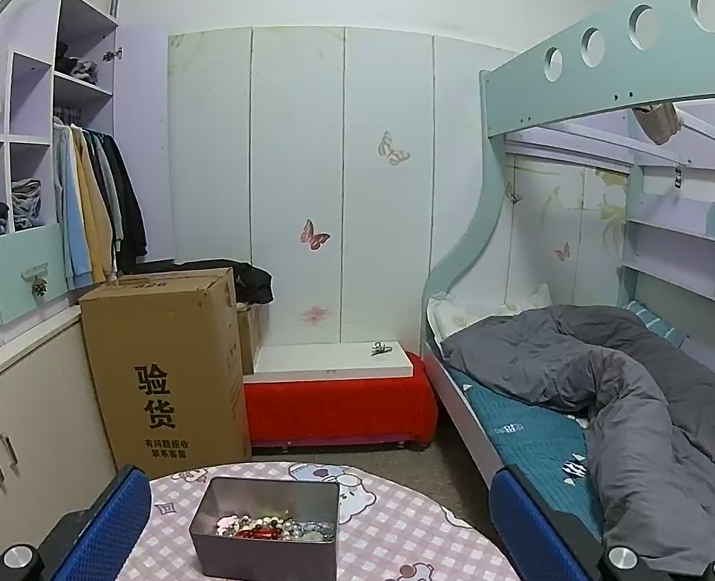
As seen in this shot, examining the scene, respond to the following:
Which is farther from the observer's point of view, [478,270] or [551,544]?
[478,270]

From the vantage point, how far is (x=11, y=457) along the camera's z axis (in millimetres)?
686

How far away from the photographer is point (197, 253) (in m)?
1.761

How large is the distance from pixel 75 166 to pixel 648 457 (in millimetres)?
1772

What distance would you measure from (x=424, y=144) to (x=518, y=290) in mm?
804

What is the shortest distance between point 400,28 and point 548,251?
1.239 m

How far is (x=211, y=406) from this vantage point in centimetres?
119.0

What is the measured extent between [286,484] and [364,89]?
167.2 centimetres

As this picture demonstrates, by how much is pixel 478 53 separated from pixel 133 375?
6.283ft

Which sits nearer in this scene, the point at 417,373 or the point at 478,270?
the point at 417,373

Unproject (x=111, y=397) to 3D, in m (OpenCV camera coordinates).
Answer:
(-0.768, 0.318, 1.136)

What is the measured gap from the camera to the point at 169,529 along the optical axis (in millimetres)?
400

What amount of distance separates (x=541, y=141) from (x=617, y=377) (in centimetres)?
120.6

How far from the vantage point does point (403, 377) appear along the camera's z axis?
1.626 metres

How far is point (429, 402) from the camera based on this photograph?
5.392ft

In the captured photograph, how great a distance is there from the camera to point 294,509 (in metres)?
0.423

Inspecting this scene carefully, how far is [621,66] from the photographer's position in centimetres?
81.1

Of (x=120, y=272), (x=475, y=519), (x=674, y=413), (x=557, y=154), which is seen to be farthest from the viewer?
(x=557, y=154)

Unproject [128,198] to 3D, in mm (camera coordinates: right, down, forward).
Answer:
(-887, -391, 1479)

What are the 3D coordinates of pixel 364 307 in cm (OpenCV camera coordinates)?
(2.9, 7.5, 190.3)

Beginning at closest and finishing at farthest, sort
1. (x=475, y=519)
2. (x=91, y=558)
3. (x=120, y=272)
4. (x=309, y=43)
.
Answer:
(x=91, y=558) < (x=475, y=519) < (x=120, y=272) < (x=309, y=43)

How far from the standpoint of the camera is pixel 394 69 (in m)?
1.677

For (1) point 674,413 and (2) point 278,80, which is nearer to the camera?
(1) point 674,413
